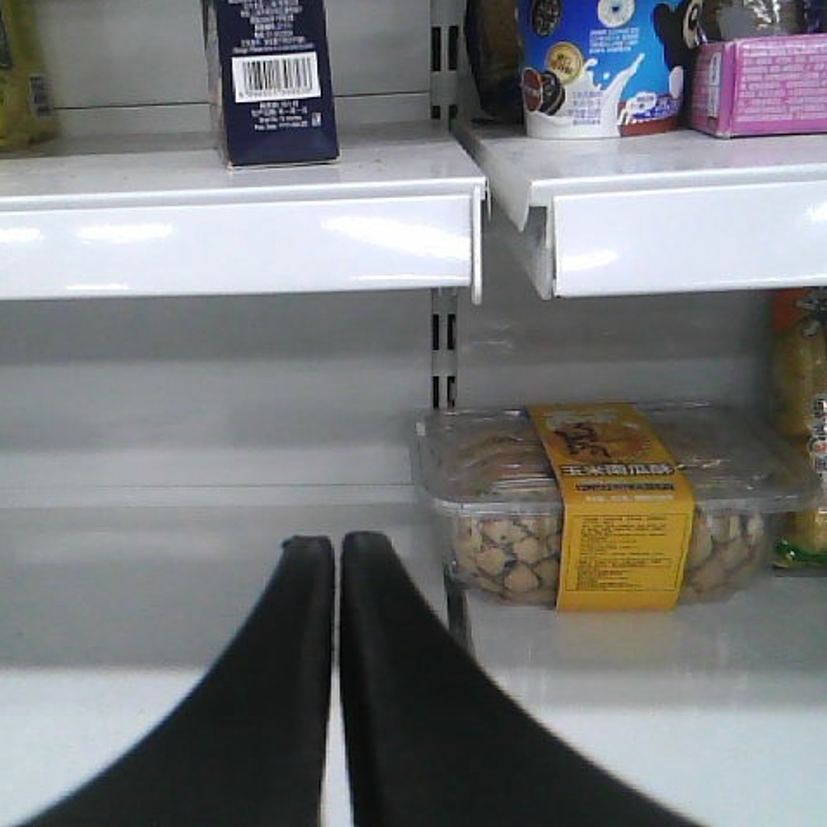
Is the width of the yellow label at (611, 507) above 3 centimetres? True or false? -> true
